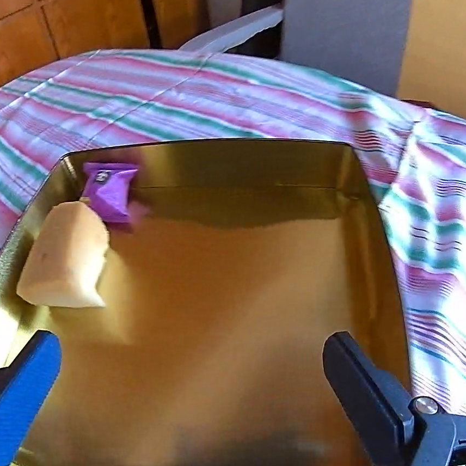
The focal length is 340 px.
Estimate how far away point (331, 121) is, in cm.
36.3
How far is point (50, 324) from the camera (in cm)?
24.8
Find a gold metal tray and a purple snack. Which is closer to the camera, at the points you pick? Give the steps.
Gold metal tray: pixel (191, 408), depth ≈ 19.3 cm
Purple snack: pixel (106, 189), depth ≈ 29.3 cm
Comparison: 19.3 < 29.3
Closer: gold metal tray
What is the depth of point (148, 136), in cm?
39.6
